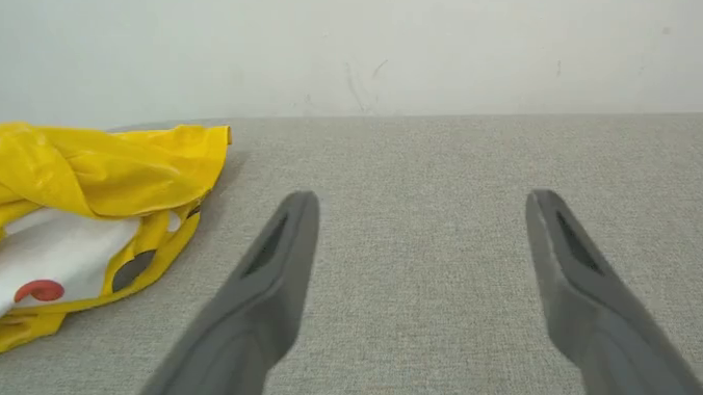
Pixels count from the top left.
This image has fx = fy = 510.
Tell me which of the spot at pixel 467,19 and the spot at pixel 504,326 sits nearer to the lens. the spot at pixel 504,326
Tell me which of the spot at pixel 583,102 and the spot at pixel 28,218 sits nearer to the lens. the spot at pixel 28,218
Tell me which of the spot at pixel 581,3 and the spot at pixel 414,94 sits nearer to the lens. the spot at pixel 581,3
